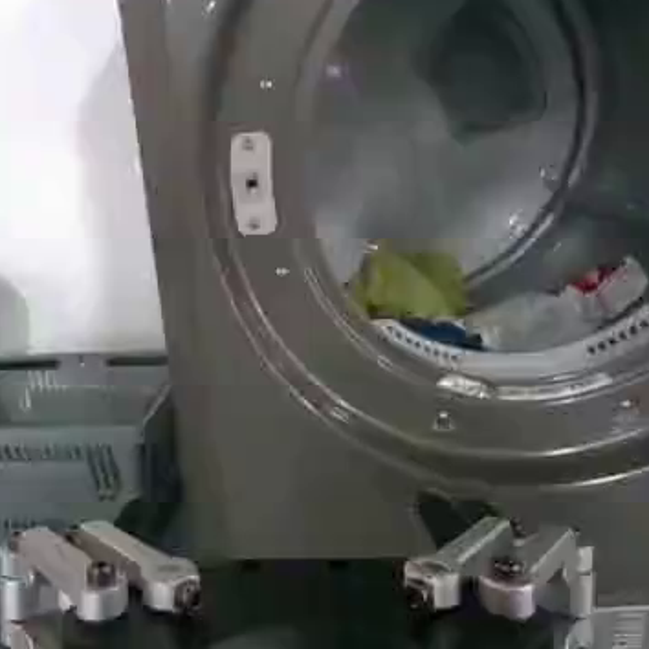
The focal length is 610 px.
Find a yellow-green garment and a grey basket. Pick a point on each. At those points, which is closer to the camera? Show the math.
Yellow-green garment: at (406, 285), depth ≈ 11.4 cm
Grey basket: at (35, 440), depth ≈ 8.8 cm
Compare the depths: 8.8 < 11.4
Answer: grey basket
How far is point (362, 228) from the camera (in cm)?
12.1
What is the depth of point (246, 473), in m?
0.062
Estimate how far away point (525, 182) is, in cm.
11.6
